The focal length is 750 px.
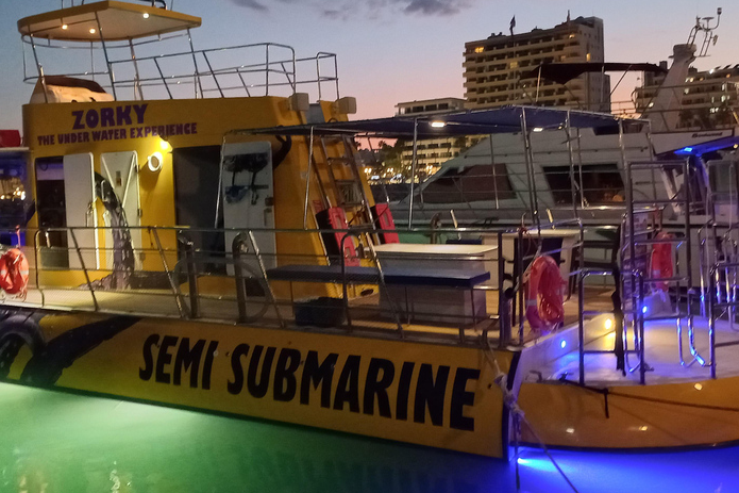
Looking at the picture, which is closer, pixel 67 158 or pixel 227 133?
pixel 227 133

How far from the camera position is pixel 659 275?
21.8 feet

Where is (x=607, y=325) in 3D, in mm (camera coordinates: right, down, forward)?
(1964, 649, 6208)

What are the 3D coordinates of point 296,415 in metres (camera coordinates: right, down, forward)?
(-0.56, 1.30, 5.76)

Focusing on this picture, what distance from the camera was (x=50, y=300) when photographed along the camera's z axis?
7663 millimetres

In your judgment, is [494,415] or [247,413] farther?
[247,413]

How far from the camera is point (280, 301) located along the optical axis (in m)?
5.90

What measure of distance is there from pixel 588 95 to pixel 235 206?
1071 cm

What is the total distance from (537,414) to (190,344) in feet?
9.83

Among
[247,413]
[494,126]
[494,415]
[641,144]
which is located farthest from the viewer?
[641,144]

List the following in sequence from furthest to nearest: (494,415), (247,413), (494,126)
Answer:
(494,126) > (247,413) > (494,415)

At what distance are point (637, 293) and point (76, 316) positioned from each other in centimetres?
502

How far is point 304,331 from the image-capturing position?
585 centimetres

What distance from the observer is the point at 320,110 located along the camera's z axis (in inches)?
304

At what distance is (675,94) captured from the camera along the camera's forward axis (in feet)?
47.6

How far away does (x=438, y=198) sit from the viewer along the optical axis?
15.0 meters

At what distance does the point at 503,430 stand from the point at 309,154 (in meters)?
2.91

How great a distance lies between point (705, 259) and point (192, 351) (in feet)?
13.8

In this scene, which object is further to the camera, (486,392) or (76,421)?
(76,421)

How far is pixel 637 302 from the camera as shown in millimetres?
5406

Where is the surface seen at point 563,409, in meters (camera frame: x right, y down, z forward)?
(1.26, 1.06, 4.91)

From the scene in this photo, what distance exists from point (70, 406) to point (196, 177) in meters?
2.50

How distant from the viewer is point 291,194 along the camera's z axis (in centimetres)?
719
